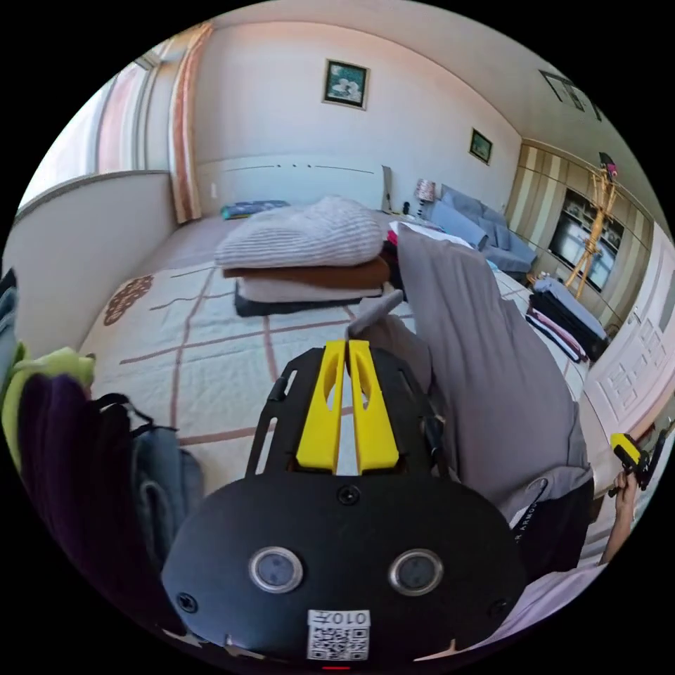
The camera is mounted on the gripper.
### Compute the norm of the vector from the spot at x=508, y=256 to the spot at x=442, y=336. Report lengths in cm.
about 343.9 centimetres

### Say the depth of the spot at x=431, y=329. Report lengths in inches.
about 17.0 inches

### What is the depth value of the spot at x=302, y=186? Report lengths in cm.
about 176.0 centimetres

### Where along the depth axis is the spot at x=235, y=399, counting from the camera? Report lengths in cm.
about 31.8 centimetres

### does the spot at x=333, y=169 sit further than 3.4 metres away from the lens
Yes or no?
no

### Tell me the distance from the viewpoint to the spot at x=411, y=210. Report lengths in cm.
about 238.8 centimetres

